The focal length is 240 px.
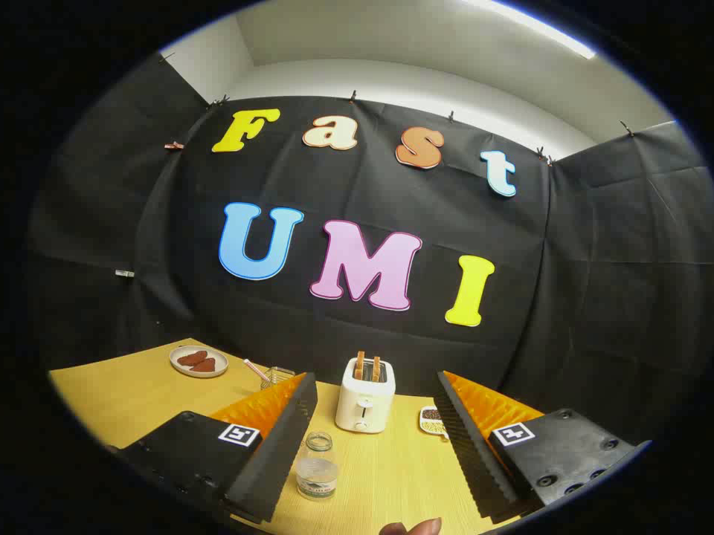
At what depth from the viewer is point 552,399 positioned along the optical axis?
0.547 meters

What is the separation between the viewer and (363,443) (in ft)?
1.263

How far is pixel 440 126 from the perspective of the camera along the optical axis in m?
0.884

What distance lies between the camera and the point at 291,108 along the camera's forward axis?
0.907 metres

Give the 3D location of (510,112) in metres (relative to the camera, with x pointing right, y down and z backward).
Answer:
(0.862, -1.079, -0.923)

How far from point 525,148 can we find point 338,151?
93.6 cm

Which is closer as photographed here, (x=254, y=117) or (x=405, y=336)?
(x=405, y=336)

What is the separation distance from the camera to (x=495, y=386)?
0.780 metres

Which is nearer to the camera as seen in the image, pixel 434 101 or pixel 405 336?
pixel 405 336

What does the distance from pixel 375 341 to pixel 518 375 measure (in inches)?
24.75

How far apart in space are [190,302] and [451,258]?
3.497ft

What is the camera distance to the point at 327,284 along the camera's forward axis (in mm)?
829

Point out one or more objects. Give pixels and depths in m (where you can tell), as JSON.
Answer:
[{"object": "desk", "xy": [142, 401]}, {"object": "small pale plate", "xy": [198, 362], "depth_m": 0.609}, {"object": "white toaster", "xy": [365, 394], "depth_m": 0.440}, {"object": "bottle", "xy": [317, 466]}, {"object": "small patterned dish", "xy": [431, 420], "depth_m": 0.516}, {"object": "little wire holder", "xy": [277, 376]}]

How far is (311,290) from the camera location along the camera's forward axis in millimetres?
828

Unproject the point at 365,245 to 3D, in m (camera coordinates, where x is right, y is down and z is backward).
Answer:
(0.029, -0.087, -0.840)

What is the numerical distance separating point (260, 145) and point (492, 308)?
1242 mm

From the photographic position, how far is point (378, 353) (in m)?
0.805
